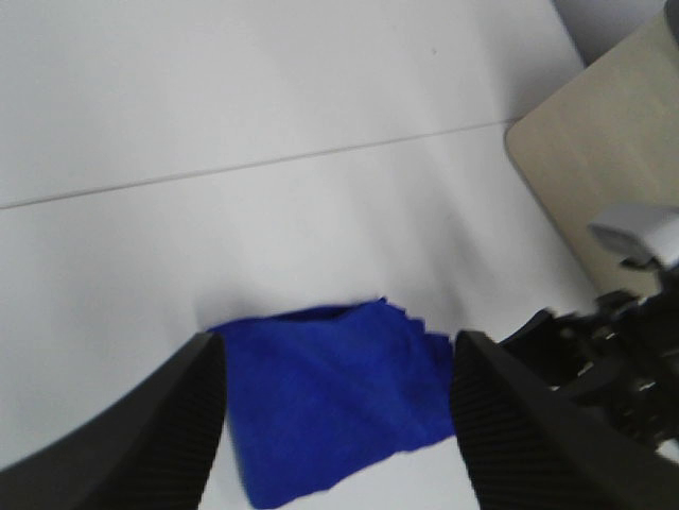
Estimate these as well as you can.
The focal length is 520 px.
Q1. the move, not forward, that aims the claw at the towel at (341,400)? I need it in cm. Answer in a sentence.
A1. Getting the TCP in line with the towel at (341,400) takes 0.5 cm to the right and 15.2 cm down.

Q2. How far forward is the towel at (341,400), measured from the fingertips along where the gripper points? I need it in cm. Answer in a sentence.
A2. For the fingertips to be even with the towel at (341,400), the arm must advance 18.1 cm.

